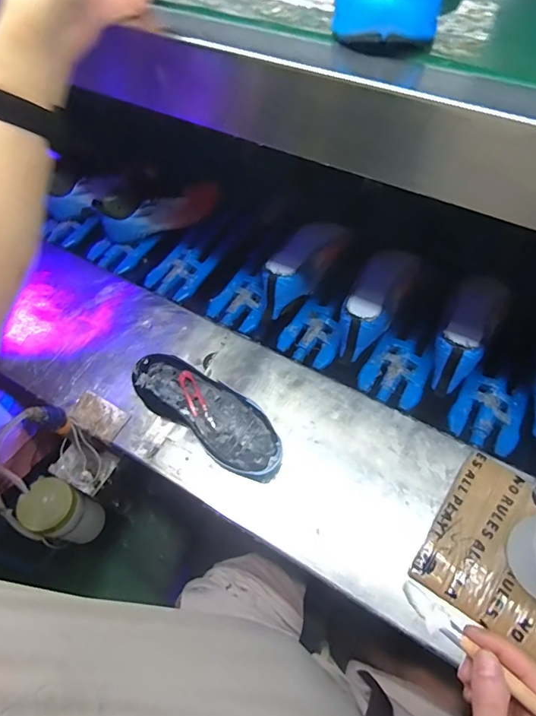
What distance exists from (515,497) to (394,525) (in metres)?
0.152

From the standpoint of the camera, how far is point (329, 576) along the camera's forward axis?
0.506m

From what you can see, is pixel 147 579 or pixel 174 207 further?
pixel 147 579

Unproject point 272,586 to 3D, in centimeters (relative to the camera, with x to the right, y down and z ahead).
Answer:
(0.6, 33.8, 62.9)

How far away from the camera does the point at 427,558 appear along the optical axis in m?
0.493

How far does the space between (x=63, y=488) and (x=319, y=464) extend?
36.7 cm

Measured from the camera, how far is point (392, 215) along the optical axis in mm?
809

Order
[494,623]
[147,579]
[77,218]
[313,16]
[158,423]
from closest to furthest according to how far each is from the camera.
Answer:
[313,16] → [494,623] → [158,423] → [77,218] → [147,579]

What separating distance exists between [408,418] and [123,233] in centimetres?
61.4

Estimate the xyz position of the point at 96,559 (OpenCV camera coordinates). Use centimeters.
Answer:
(-47.5, 56.0, 117.8)

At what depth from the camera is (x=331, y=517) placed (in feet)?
1.762

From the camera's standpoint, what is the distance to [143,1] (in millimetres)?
391

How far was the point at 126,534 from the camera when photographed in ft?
3.998

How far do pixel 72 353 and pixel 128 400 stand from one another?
0.141 m

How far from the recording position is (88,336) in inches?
27.42

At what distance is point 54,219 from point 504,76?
81.8 centimetres

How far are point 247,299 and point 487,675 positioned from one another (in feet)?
1.916

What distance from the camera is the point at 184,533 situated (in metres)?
1.212

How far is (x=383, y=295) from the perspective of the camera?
0.639 m

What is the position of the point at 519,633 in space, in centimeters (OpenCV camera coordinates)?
(26.9, 29.5, 45.5)

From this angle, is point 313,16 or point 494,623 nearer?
point 313,16

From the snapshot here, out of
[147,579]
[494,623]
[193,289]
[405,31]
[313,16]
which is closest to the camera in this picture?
[405,31]

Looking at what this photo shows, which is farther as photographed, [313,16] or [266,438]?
[266,438]
